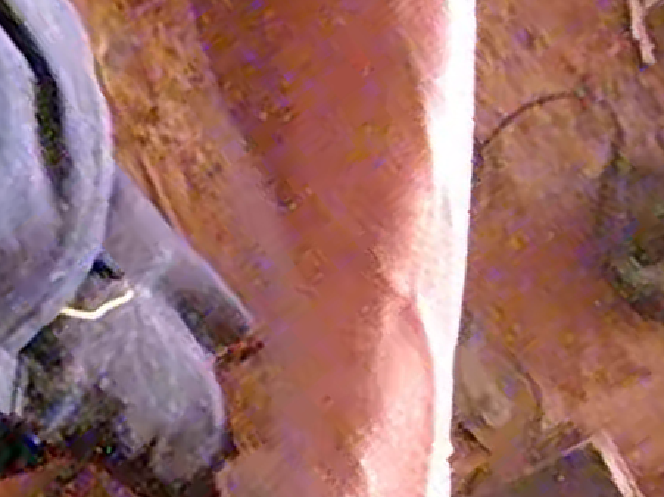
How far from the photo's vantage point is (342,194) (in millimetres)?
316

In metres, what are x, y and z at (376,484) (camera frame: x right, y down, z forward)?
(0.013, 0.067, 0.327)

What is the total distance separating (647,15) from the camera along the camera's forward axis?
1.638ft

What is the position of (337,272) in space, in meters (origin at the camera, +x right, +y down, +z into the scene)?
(0.002, 0.007, 0.320)

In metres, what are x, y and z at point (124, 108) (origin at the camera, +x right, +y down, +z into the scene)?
(-0.059, -0.040, 0.332)

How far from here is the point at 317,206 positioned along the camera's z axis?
319 millimetres

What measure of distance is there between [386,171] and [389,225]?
0.59 inches

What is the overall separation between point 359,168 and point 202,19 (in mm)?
57

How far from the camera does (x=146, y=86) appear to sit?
0.33 meters

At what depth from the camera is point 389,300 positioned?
31.8 centimetres

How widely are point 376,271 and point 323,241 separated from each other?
0.02 meters

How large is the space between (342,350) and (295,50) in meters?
0.08

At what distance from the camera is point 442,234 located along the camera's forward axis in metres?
0.33

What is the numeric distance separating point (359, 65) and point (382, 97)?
10mm

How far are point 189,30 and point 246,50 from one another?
1.7 centimetres

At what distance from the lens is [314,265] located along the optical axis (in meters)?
0.32

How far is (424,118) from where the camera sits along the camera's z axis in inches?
12.15

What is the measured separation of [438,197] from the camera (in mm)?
322
